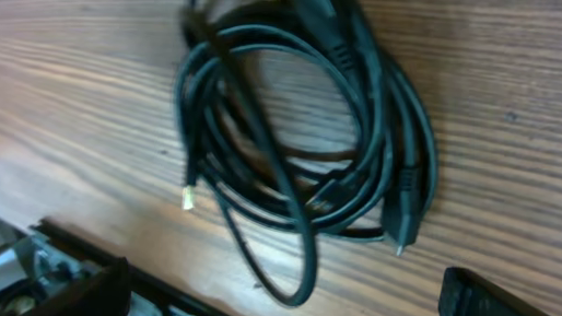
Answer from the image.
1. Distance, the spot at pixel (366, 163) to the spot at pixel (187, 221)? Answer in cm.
19.3
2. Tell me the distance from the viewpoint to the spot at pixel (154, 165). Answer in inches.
11.1
